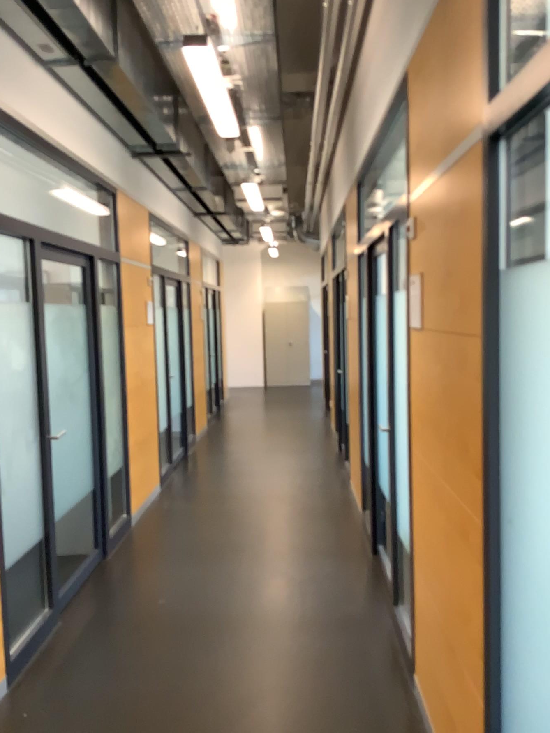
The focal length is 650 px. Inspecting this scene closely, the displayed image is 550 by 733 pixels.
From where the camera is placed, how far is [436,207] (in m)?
2.14

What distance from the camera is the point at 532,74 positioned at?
1.24m

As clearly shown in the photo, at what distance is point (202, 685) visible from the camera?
287 cm

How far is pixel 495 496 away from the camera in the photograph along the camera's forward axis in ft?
5.47

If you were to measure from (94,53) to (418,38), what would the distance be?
1.88 metres

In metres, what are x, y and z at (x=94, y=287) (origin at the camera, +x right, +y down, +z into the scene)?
(-1.19, -0.52, 4.24)

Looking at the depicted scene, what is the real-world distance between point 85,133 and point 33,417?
1970 millimetres

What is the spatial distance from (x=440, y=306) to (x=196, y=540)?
3.11 meters

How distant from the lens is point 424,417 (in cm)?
248

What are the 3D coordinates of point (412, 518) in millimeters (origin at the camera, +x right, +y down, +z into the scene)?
(556, 617, 2637)

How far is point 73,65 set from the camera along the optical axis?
3.92 metres

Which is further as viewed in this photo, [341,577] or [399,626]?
[341,577]

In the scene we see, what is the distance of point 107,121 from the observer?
14.9 feet

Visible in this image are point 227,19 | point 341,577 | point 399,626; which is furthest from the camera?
point 341,577

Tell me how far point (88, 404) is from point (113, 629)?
152cm

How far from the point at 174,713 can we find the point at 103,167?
3444mm

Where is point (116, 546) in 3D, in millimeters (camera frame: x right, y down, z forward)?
(-1111, 1260, 4533)

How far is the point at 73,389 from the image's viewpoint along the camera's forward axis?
4.14 meters

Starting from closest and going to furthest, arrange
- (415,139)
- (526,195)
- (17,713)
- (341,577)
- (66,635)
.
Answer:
(526,195) < (415,139) < (17,713) < (66,635) < (341,577)

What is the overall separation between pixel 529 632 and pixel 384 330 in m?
2.66

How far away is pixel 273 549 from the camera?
4.45 meters

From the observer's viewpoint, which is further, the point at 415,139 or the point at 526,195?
the point at 415,139

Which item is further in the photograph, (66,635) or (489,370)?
(66,635)
